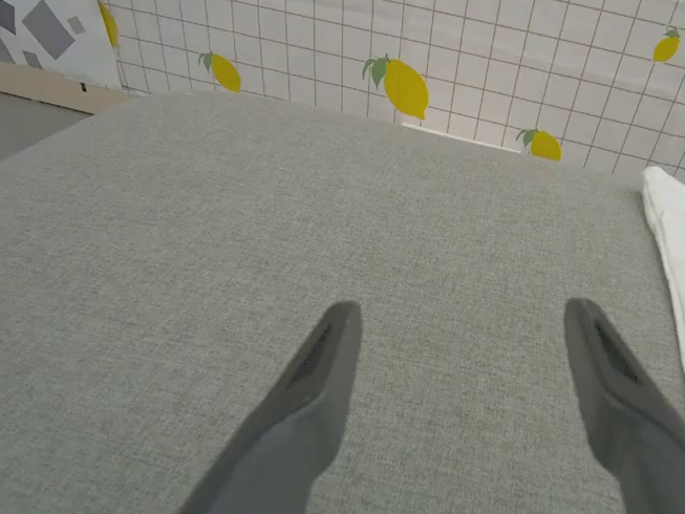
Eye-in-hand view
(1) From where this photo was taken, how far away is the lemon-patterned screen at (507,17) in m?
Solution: About 0.765 m
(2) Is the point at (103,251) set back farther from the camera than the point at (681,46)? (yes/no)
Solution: No
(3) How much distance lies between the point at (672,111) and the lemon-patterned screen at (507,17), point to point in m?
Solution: About 0.299 m
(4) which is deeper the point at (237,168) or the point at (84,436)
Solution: The point at (237,168)
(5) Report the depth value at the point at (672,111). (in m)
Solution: About 0.735 m
